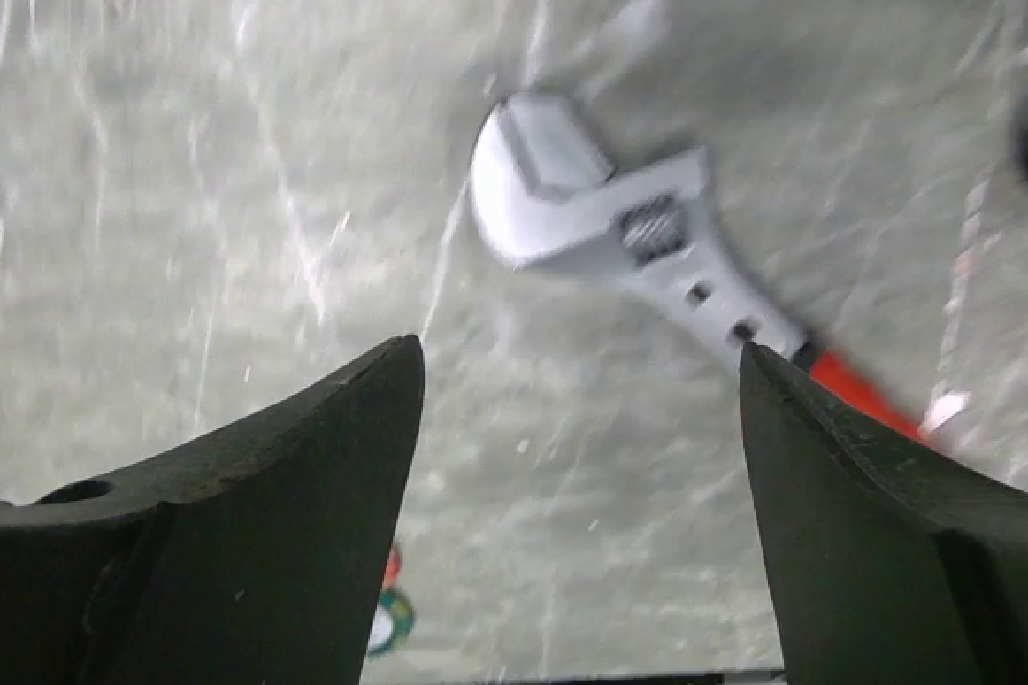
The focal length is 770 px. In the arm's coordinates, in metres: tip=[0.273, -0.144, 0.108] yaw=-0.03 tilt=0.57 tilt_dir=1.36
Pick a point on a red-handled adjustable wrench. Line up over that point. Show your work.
Red-handled adjustable wrench: pixel (583, 220)
Going straight down, the gripper lands at: (559, 238)
Gap right in the picture ≈ 0.007 m
Gap up in the picture ≈ 0.006 m
Picture right, in the arm's axes = (cos(yaw), sin(yaw)) = (cos(-0.03), sin(-0.03)) = (1.000, -0.030)
Picture up, in the arm's axes = (-sin(yaw), cos(yaw)) = (0.030, 1.000)
Move = gap right × picture right + gap up × picture up = 0.007 × (1.000, -0.030) + 0.006 × (0.030, 1.000) = (0.007, 0.006) m
New position = tip + move = (0.273, -0.144) + (0.007, 0.006) = (0.280, -0.138) m
Length of the move = √(0.007² + 0.006²) = 0.009 m
Lined up before the move (within 0.02 m)? 0.009 < 0.02, so yes
